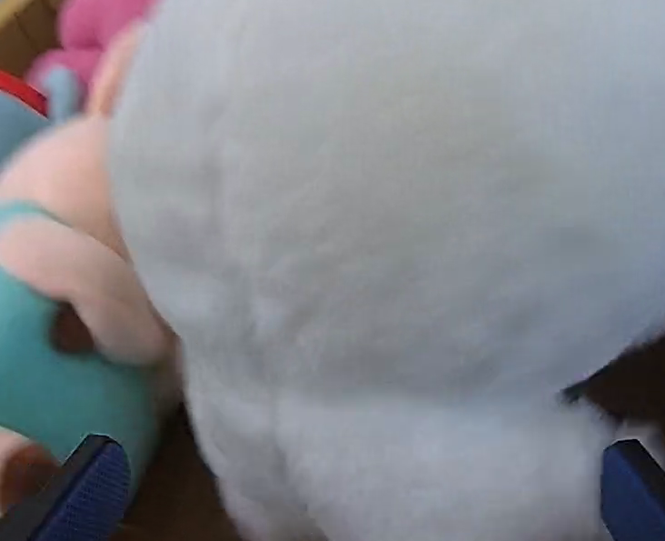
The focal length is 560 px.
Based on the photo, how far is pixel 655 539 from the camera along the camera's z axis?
2.96 inches

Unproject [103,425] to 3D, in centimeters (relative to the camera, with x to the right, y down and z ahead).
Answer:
(-6.6, 4.4, 14.7)

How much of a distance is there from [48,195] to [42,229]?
0.017 meters

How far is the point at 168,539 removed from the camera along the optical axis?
0.176 meters

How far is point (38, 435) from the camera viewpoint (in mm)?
132

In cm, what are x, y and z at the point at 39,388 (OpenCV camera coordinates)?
(-8.0, 3.2, 13.6)

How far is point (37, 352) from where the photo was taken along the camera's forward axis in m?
0.138

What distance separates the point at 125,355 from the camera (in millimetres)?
152

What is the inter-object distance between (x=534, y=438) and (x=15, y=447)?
0.117 metres

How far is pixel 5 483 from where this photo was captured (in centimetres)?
11.2

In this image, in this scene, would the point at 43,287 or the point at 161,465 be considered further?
the point at 161,465

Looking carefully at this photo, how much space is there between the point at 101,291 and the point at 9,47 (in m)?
0.342

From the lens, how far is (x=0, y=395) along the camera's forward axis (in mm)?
129

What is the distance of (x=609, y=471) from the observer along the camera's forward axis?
0.097 m

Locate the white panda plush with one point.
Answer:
[430, 210]

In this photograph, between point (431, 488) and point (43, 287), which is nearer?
point (431, 488)
